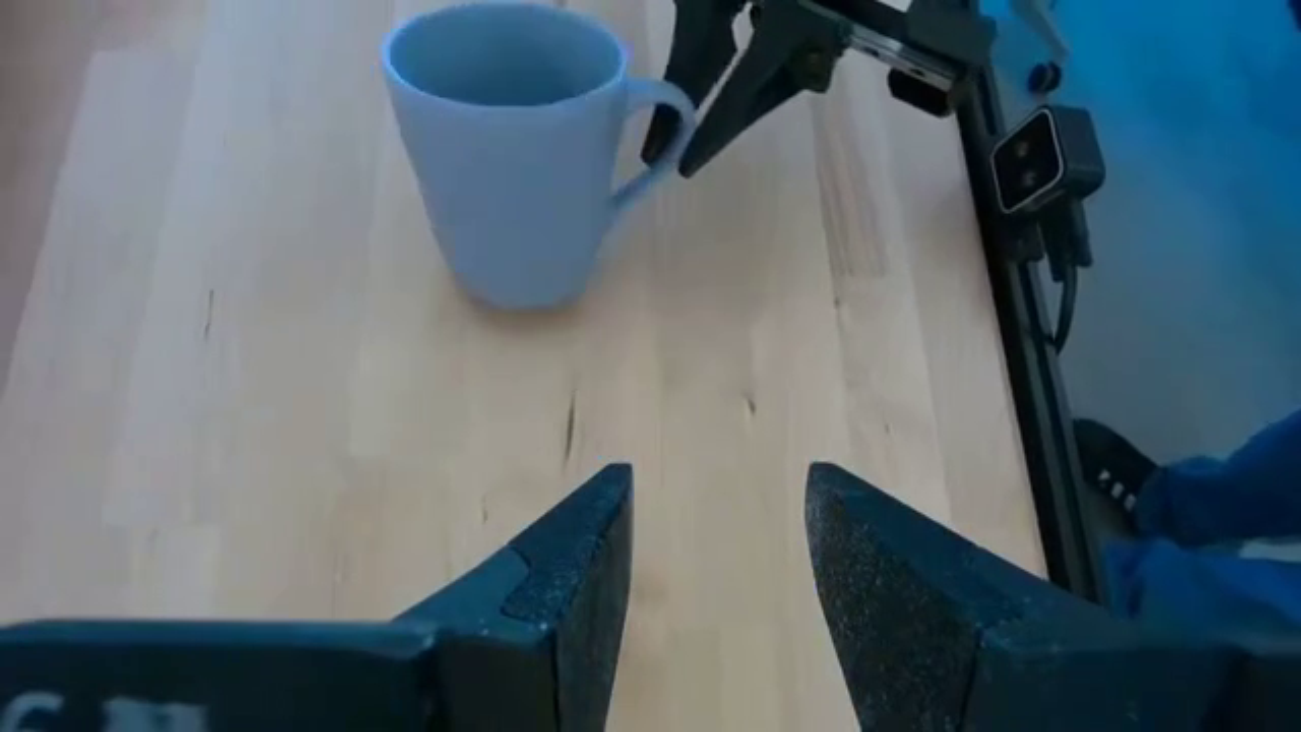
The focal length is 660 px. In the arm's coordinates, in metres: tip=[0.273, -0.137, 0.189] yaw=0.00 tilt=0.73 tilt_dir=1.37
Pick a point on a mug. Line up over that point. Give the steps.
Mug: at (494, 186)
Where the gripper would land: (605, 573)
Offset right in the image ≈ -0.053 m
Offset up in the image ≈ 0.131 m
Image right, in the arm's axes = (cos(yaw), sin(yaw)) = (cos(0.00), sin(0.00)) = (1.000, 0.000)
Image up, in the arm's axes = (-sin(yaw), cos(yaw)) = (0.000, 1.000)
Move = offset right × image right + offset up × image up = -0.053 × (1.000, 0.000) + 0.131 × (0.000, 1.000) = (-0.053, 0.131) m
Goal = tip + move = (0.273, -0.137) + (-0.053, 0.131) = (0.220, -0.006) m
Length of the move = √((-0.053)² + 0.131²) = 0.141 m
Already lined up (within 0.02 m)? 0.141 ≥ 0.02, so no
